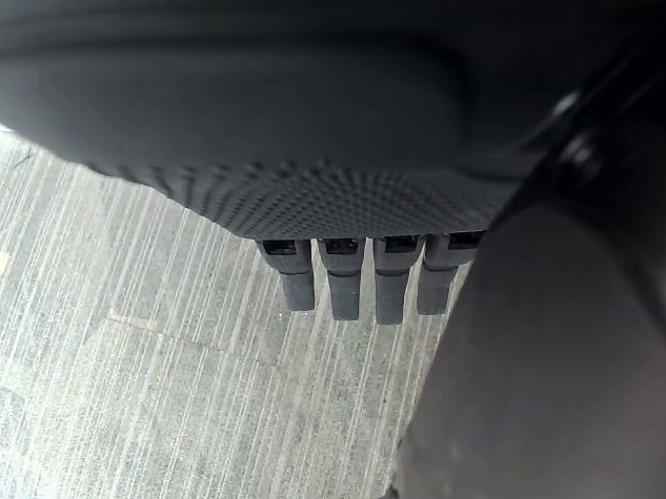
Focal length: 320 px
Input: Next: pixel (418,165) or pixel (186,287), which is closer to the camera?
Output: Pixel (418,165).
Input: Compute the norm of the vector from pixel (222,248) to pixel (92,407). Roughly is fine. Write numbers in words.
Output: Thirty-one centimetres.
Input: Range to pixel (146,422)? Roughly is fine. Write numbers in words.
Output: Forty-eight centimetres.
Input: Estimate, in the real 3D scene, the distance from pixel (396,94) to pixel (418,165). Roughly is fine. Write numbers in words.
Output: Two centimetres.
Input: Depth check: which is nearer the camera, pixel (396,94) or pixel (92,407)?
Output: Pixel (396,94).
